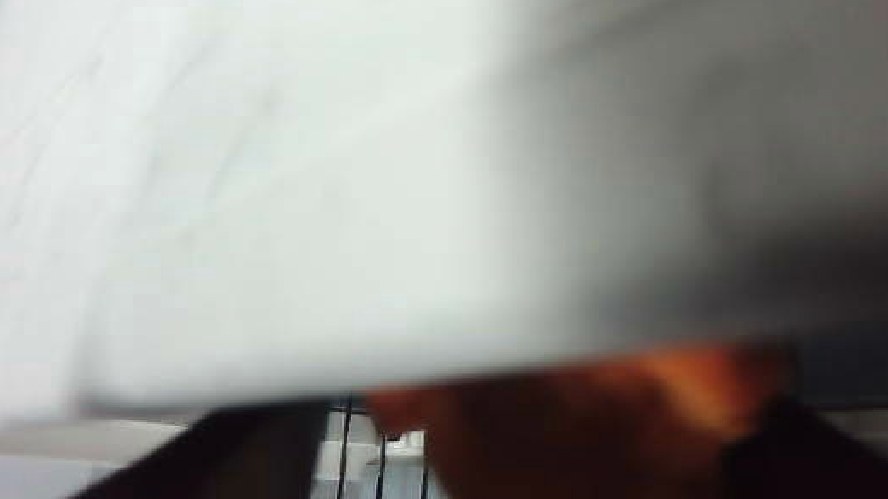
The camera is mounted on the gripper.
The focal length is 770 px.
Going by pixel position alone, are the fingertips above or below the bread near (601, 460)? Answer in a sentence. In the 2D image, the fingertips are above the bread near (601, 460).
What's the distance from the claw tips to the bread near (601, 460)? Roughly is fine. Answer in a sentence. The bread near (601, 460) sits 3 centimetres from the gripper's fingertips.
